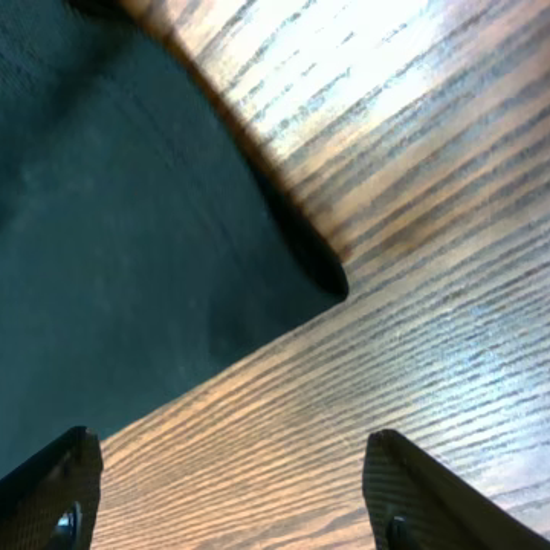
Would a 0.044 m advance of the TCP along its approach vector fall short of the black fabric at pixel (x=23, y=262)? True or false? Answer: True.
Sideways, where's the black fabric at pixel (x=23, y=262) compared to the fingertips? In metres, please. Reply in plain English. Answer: About 0.07 m left, I think.
